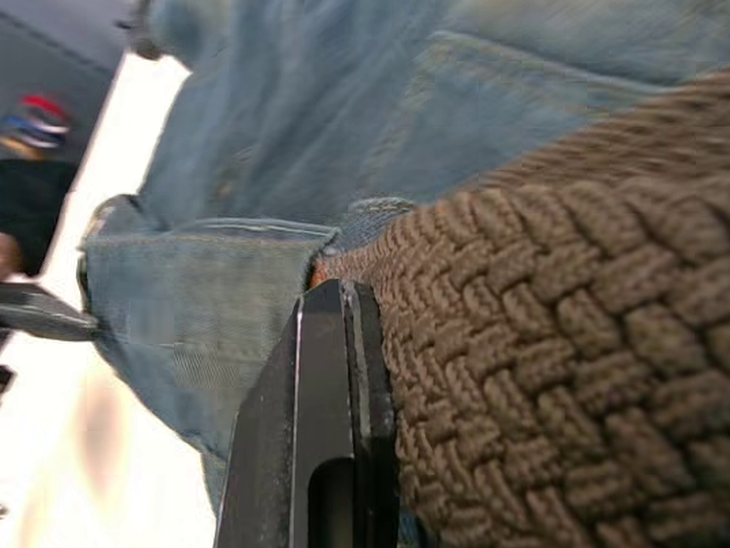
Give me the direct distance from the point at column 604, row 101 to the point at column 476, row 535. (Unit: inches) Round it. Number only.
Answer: 4
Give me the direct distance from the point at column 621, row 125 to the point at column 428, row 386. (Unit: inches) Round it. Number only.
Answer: 2
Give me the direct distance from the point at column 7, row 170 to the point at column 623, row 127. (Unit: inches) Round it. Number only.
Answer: 39
